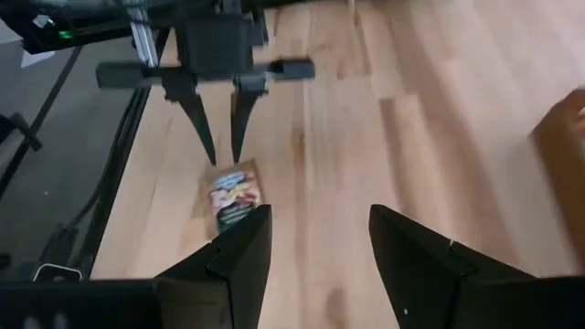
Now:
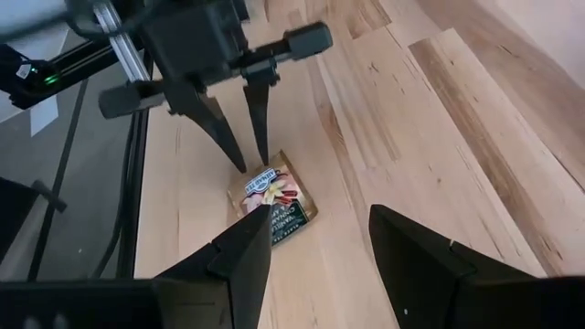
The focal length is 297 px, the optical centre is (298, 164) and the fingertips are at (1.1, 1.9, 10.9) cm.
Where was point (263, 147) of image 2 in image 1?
[237, 150]
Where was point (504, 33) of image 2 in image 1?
[447, 113]
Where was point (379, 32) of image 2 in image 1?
[360, 80]
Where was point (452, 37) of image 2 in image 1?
[413, 103]
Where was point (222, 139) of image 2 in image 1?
[203, 132]
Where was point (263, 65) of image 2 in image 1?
[255, 77]
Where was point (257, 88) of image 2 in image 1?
[245, 95]
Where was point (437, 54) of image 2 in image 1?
[397, 113]
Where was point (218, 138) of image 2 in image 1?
[200, 130]
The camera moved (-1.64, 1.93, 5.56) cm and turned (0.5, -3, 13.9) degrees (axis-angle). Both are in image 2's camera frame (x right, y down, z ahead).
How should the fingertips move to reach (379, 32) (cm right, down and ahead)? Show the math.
Same point in image 1: (360, 80)
Lens distortion: small
Corrected for the turn = (360, 80) rotated by (-0.5, 3, -13.9) degrees = (354, 67)
Disparity in y = 67 - 32 = 35 px
Pixels from centre = 67 - 164 = -97 px
Depth = (focal length * move down - pixels from centre * move ahead) / disparity = (297 * 1.93 - (-97) * 5.56) / 35 = (573.21 - (-539.32)) / 35 = 1112.53 / 35 = 31.8 cm
Right of the camera = (x - centre x) * depth / focal length = (379 - 298) * 31.8 / 297 = 8.7 cm
Down from the camera = (y - centre y) * depth / focal length = (32 - 164) * 31.8 / 297 = -14.1 cm
Offset = (right, down, depth) - fingertips = (8.7, -14.1, 31.8) - (1.1, 1.9, 10.9) = (7.6, -16.0, 20.9) cm
Would the fingertips close on that exact spot? no
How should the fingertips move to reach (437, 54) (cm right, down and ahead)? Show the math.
Same point in image 1: (397, 113)
Lens distortion: small
Corrected for the turn = (397, 113) rotated by (-0.5, 3, -13.9) degrees = (399, 90)
Disparity in x = 399 - 437 = -38 px
Pixels from centre = 399 - 298 = 101 px
Depth = (focal length * move right - pixels from centre * move ahead) / disparity = (297 * (-1.64) - 101 * 5.56) / (-38) = (-487.08 - 561.56) / (-38) = -1048.64 / (-38) = 27.6 cm
Right of the camera = (x - centre x) * depth / focal length = (437 - 298) * 27.6 / 297 = 12.9 cm
Down from the camera = (y - centre y) * depth / focal length = (54 - 164) * 27.6 / 297 = -10.2 cm
Offset = (right, down, depth) - fingertips = (12.9, -10.2, 27.6) - (1.1, 1.9, 10.9) = (11.8, -12.1, 16.7) cm
Would the fingertips close on that exact spot? no
